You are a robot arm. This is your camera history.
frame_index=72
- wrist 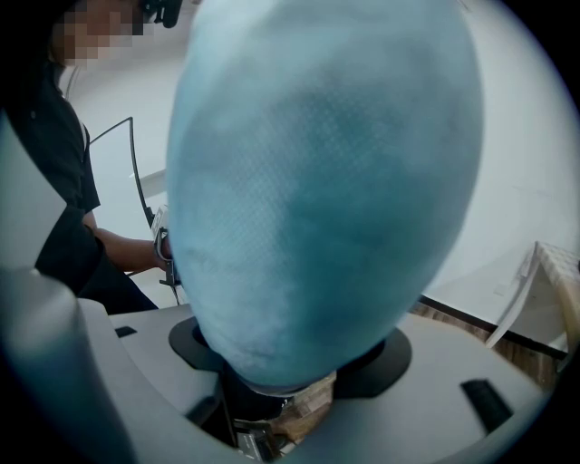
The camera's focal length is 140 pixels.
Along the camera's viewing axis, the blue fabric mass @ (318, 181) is 0.065 metres out.
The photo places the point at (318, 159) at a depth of 0.065 metres.
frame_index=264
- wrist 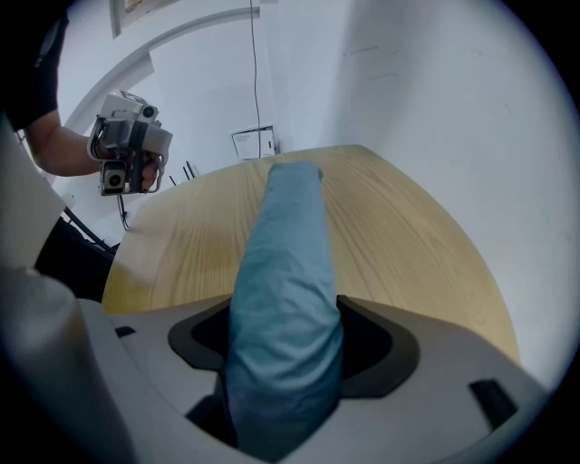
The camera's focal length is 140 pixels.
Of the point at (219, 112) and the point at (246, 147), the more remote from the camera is the point at (246, 147).
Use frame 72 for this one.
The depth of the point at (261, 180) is 0.065 metres.
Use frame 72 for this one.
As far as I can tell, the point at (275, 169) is 0.065 metres from the camera.
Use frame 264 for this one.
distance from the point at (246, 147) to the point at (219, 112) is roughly 0.314 metres
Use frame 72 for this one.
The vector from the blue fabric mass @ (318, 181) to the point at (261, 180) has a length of 0.028 metres.
